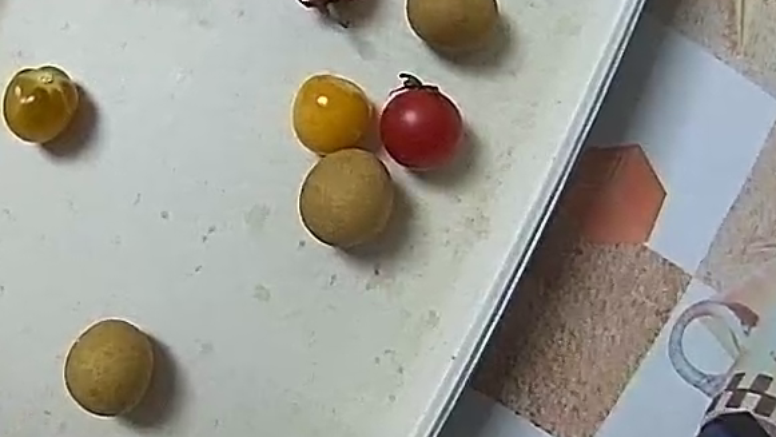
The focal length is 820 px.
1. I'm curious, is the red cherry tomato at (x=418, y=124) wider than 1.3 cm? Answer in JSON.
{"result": true}
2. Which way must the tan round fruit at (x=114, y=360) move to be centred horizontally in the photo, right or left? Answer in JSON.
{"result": "right"}
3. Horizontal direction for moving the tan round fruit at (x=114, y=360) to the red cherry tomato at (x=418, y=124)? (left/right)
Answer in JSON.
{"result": "right"}
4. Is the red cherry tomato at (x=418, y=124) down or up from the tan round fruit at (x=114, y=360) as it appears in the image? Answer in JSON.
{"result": "up"}
